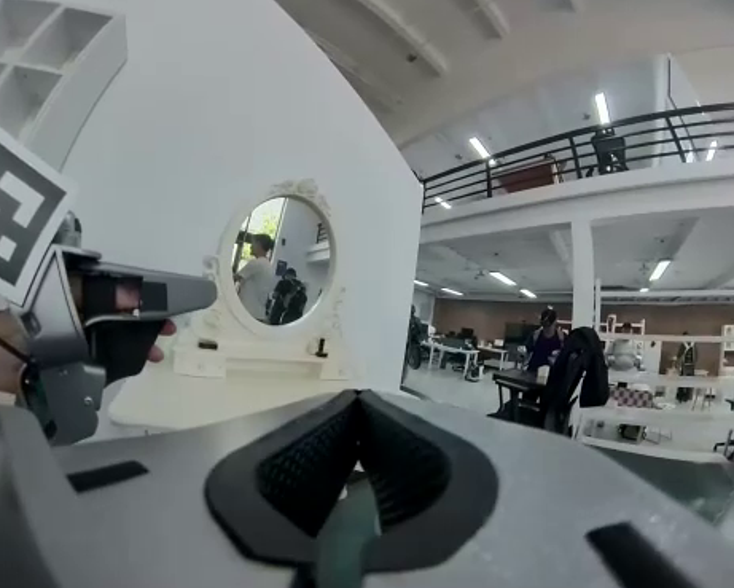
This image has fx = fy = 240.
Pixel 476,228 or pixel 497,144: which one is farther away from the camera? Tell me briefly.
The more distant is pixel 497,144.
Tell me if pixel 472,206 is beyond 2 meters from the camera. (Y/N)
Y
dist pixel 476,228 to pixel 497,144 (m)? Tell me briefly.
About 2.8 meters.
